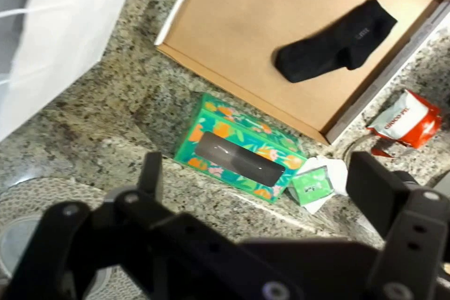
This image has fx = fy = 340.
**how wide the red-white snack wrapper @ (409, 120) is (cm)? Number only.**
9.1

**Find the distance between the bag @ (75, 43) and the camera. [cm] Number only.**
47.4

